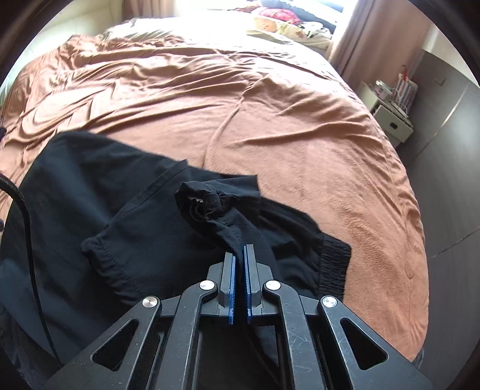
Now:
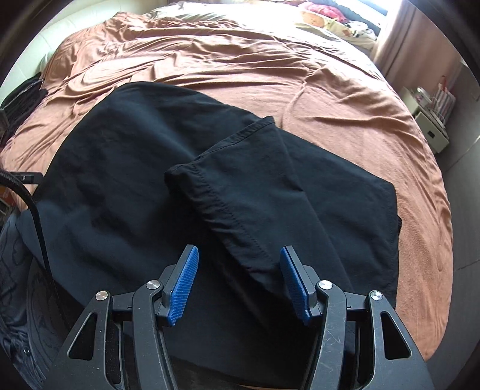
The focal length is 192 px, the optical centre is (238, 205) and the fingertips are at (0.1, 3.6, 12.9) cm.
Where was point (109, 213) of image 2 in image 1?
[52, 279]
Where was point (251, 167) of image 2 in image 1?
[157, 230]
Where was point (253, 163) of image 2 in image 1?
[160, 224]
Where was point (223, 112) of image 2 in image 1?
[136, 163]
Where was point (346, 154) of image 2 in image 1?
[282, 180]
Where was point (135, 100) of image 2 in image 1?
[62, 156]
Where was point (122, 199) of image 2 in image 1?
[59, 266]
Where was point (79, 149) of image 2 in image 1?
[22, 210]
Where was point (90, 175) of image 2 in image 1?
[34, 241]
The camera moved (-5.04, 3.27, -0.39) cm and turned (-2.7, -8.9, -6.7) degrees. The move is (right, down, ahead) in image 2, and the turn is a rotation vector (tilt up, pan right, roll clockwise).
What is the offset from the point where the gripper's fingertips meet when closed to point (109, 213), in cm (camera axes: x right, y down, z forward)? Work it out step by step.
Same point in image 1: (52, 279)
Lens distortion: too large to triangulate
Estimated depth: about 13.9 cm
Right of the camera: about -11.2 cm
Down from the camera: about 0.6 cm
From the fingertips = (right, down, depth) - fingertips = (-11.2, 0.6, 13.9) - (0.1, 3.6, 12.9) = (-11.3, -3.0, 1.0) cm
Between the fingers? no
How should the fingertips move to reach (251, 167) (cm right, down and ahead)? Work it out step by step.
Same point in image 1: (157, 230)
Lens distortion: too large to triangulate
Estimated depth: about 14.4 cm
Right of the camera = (x - centre x) * depth / focal length = (251 - 238) * 14.4 / 192 = 1.0 cm
Down from the camera = (y - centre y) * depth / focal length = (167 - 205) * 14.4 / 192 = -2.9 cm
From the fingertips = (right, down, depth) - fingertips = (1.0, -2.9, 14.4) - (0.1, 3.6, 12.9) = (0.9, -6.5, 1.5) cm
Between the fingers? no
